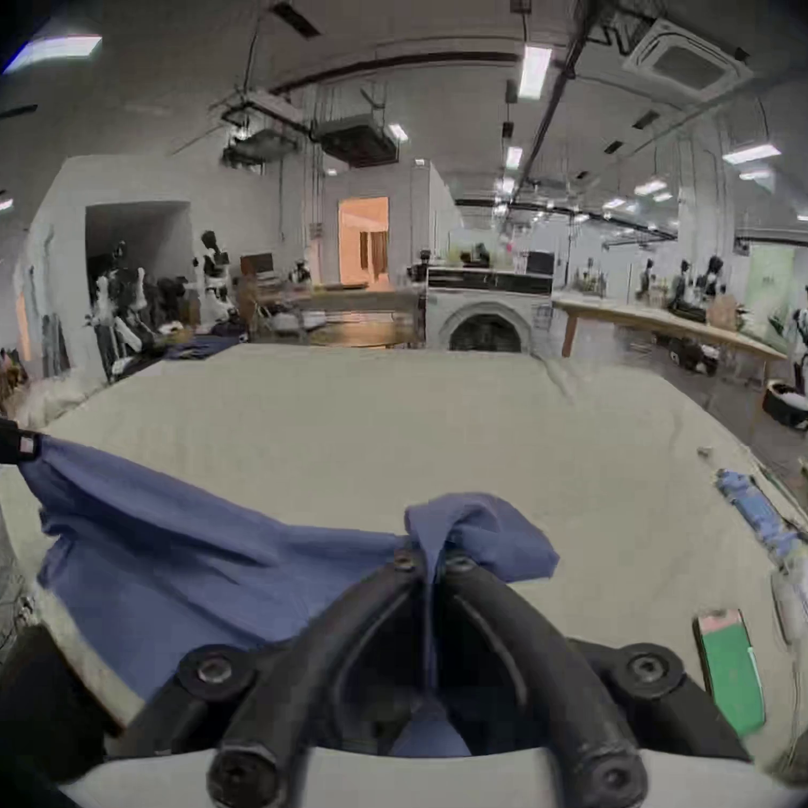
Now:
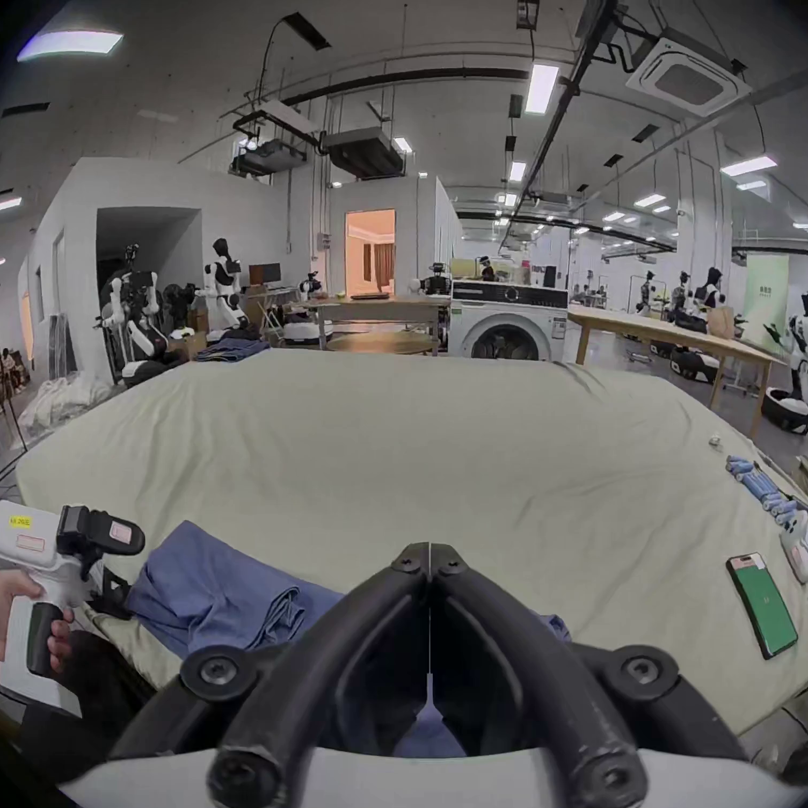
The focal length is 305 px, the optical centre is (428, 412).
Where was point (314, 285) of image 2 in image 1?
[303, 275]
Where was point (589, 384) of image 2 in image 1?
[563, 383]
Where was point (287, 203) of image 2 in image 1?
[279, 193]
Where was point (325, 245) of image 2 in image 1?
[318, 234]
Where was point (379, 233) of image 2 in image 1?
[374, 221]
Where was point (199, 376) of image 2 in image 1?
[171, 375]
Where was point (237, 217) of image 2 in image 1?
[228, 208]
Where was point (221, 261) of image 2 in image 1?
[209, 253]
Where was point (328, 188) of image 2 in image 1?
[320, 176]
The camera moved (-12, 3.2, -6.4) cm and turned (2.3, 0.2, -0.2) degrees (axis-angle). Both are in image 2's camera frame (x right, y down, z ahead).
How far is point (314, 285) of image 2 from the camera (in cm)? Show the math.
In image 1: (303, 275)
Lens distortion: too large to triangulate
Depth ≈ 365.5 cm
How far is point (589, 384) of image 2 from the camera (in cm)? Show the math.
In image 1: (563, 383)
Lens distortion: too large to triangulate
Depth ≈ 84.5 cm
